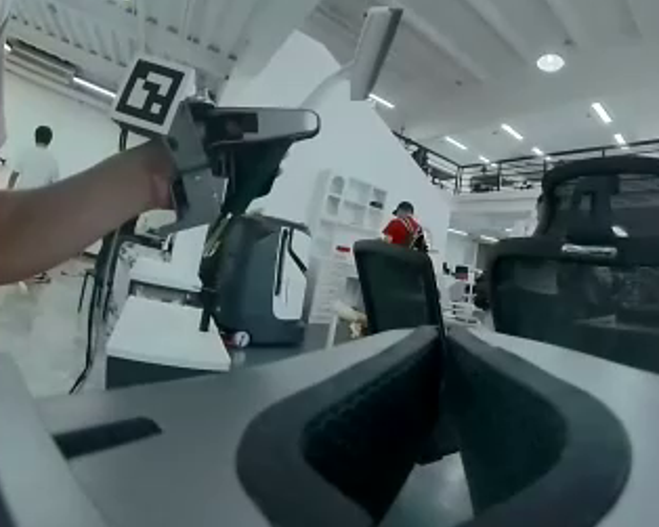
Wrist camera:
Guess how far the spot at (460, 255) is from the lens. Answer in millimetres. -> 6911 mm
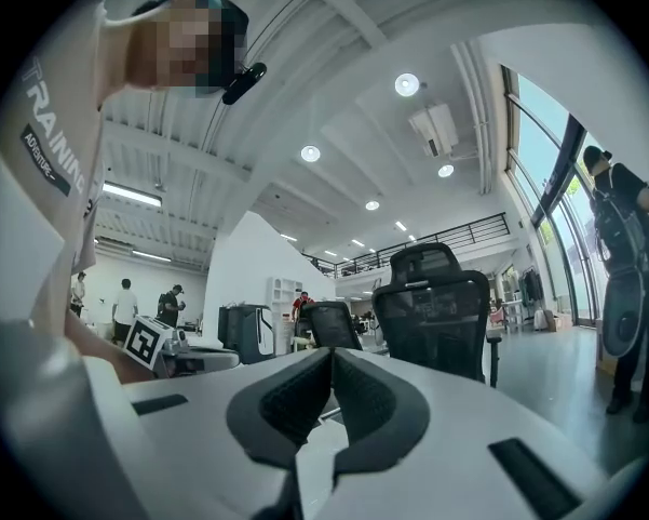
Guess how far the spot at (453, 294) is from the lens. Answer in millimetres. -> 510 mm
